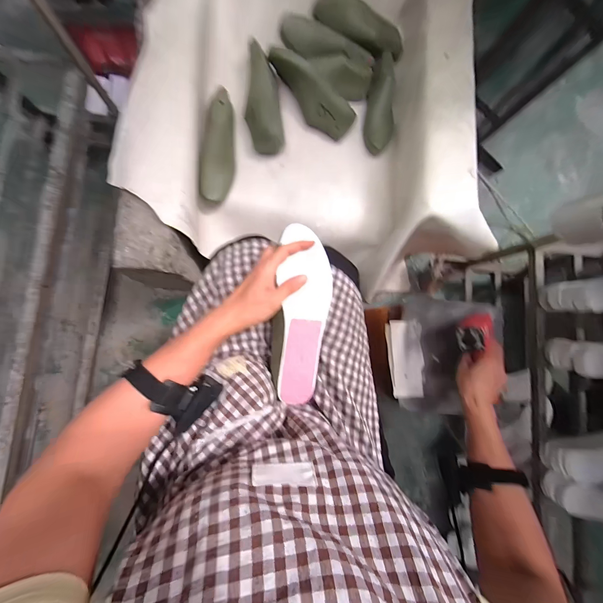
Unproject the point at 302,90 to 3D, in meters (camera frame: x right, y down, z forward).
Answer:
(0.001, -0.520, 0.701)

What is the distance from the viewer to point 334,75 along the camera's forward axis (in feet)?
2.420

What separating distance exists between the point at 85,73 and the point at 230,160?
1.144 ft

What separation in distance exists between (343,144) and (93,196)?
77.4 cm

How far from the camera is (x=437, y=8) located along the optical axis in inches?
26.63

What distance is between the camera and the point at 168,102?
1.944 ft

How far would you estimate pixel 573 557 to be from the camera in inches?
24.95

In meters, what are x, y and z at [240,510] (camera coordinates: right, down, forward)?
(-0.047, 0.161, 0.220)

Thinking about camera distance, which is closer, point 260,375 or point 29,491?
point 29,491

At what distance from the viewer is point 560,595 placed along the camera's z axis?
1.065 feet

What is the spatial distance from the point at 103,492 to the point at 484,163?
1.455 m

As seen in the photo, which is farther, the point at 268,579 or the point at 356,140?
the point at 356,140

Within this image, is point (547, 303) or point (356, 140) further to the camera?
point (356, 140)

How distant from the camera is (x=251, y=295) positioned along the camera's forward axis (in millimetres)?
356

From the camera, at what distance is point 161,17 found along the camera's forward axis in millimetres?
607

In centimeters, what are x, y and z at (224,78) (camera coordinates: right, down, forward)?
(-18.9, -54.5, 69.6)

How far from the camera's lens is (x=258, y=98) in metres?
0.689

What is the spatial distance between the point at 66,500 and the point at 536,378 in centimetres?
84.9

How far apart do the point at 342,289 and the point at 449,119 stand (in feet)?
1.741

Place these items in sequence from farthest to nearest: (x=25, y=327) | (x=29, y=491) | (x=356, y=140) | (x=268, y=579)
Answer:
1. (x=356, y=140)
2. (x=25, y=327)
3. (x=29, y=491)
4. (x=268, y=579)

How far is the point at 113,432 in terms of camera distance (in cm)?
29.2

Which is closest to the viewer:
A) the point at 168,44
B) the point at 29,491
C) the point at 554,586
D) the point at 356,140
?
the point at 29,491

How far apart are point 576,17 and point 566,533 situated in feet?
5.762
